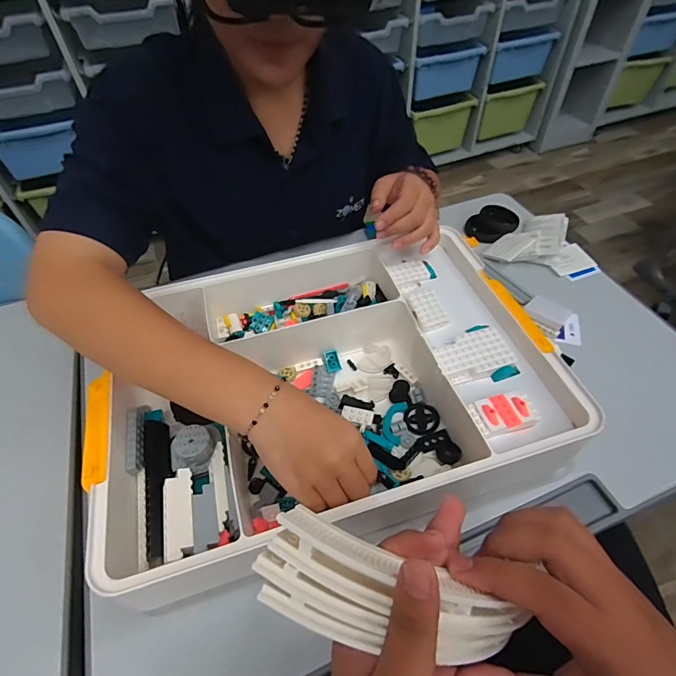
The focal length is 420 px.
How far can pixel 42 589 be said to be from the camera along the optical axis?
0.380 metres

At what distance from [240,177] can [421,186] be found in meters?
0.215

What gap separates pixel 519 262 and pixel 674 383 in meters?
0.244

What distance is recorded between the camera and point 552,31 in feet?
4.874

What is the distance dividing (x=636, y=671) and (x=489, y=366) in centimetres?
24.7

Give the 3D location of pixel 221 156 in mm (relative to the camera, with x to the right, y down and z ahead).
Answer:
(-133, -207, 482)

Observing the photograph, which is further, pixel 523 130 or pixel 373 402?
pixel 523 130

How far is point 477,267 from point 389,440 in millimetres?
226

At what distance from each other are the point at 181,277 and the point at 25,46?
986 millimetres

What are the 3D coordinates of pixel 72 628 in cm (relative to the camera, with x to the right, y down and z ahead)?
(-21.4, 23.4, 33.9)

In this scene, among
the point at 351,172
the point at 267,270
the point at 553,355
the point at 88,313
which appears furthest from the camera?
the point at 351,172

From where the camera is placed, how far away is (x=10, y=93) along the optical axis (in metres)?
1.114

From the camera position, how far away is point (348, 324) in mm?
496

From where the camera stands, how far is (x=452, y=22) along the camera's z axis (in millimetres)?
1374

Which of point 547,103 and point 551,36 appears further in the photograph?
point 547,103

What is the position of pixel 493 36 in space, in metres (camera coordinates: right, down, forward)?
(0.527, -1.019, 1.424)

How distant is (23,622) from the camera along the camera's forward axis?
0.359m

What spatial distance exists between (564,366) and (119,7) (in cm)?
132.8

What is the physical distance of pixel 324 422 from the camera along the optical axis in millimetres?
328

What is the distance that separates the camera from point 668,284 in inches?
52.28

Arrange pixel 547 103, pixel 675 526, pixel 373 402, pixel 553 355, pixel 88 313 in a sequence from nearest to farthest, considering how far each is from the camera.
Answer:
pixel 88 313, pixel 553 355, pixel 373 402, pixel 675 526, pixel 547 103

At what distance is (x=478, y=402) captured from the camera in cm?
38.2

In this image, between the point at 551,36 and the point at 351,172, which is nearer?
the point at 351,172
